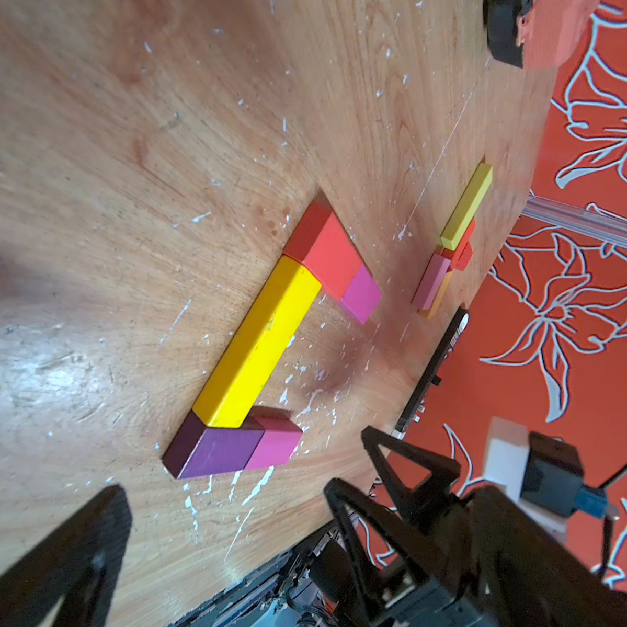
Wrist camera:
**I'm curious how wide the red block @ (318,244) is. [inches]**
1.2in

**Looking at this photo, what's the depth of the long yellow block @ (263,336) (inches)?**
7.0in

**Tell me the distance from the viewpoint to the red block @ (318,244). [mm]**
182mm

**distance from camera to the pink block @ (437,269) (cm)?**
39.3cm

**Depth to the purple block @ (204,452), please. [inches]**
7.1in

